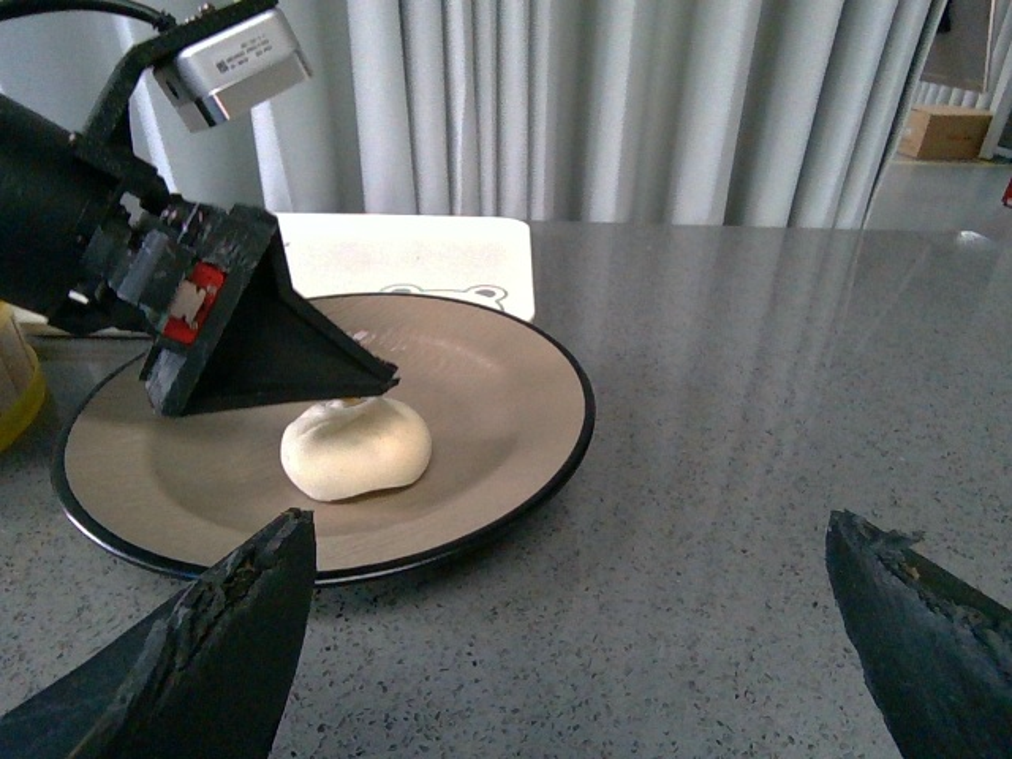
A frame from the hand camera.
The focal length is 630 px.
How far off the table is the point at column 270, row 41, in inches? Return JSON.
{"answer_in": 7.4}

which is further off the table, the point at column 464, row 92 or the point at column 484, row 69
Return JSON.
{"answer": "point at column 484, row 69"}

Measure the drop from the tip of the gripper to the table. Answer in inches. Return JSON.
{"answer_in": 4.9}

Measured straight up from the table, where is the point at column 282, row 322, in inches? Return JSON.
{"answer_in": 4.1}

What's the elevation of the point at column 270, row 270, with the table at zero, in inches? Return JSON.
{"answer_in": 4.9}

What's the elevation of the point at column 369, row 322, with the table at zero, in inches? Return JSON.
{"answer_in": 1.6}

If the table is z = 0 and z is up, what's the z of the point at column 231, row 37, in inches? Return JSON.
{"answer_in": 7.5}

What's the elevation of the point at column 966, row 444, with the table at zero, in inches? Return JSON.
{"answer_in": 0.0}

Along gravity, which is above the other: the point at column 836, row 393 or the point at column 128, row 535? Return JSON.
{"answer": "point at column 128, row 535"}

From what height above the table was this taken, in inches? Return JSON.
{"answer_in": 7.7}

